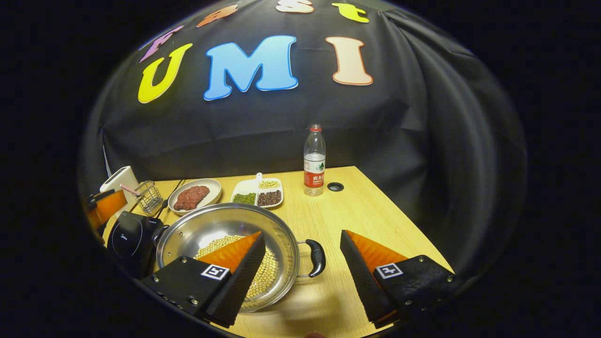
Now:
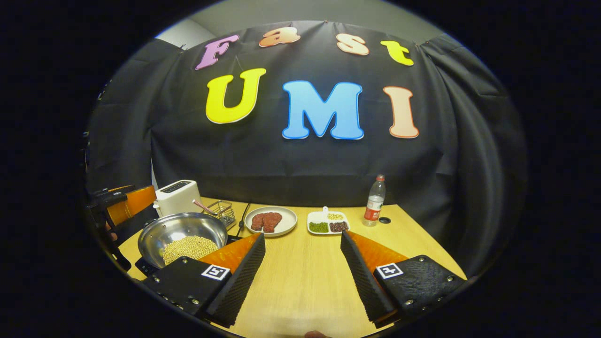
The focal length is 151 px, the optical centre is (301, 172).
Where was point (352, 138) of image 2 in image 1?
[283, 88]
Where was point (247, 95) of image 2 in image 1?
[171, 69]
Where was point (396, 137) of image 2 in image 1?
[343, 84]
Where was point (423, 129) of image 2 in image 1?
[379, 77]
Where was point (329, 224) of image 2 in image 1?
[258, 195]
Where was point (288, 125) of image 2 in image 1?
[209, 86]
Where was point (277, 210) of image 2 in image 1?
[203, 182]
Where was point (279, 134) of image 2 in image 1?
[201, 98]
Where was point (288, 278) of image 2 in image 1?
hidden
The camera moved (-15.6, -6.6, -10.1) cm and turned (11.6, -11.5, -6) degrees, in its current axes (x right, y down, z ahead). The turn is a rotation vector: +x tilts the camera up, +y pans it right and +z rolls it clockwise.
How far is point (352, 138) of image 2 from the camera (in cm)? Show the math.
In image 1: (283, 88)
Lens distortion: too large to triangulate
Depth ≈ 60.3 cm
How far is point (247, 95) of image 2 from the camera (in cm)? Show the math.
In image 1: (171, 69)
Lens distortion: too large to triangulate
Depth ≈ 58.1 cm
